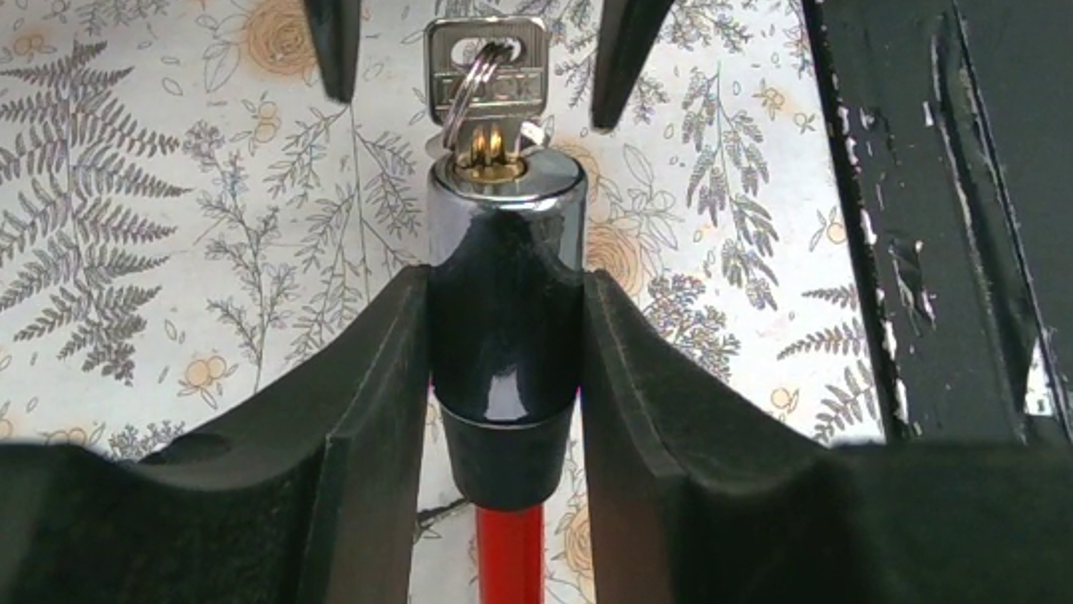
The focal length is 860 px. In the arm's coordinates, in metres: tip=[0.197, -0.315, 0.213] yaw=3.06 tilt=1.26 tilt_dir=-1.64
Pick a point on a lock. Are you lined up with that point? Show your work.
Lock: at (507, 185)
Where the gripper would land, going straight down: (508, 283)
Offset right in the picture: about 0.001 m
Offset up in the picture: about 0.006 m
Picture right, in the arm's axes = (cos(yaw), sin(yaw)) = (cos(3.06), sin(3.06)) = (-0.997, 0.082)
Picture up, in the arm's axes = (-sin(yaw), cos(yaw)) = (-0.082, -0.997)
Move = offset right * picture right + offset up * picture up = 0.001 * (-0.997, 0.082) + 0.006 * (-0.082, -0.997) = (-0.001, -0.006) m
New position = tip + move = (0.197, -0.315) + (-0.001, -0.006) = (0.196, -0.321) m
Distance to move = sqrt((-0.001)^2 + (-0.006)^2) = 0.006 m
Lined up (within 0.02 m)? 0.006 < 0.02, so yes
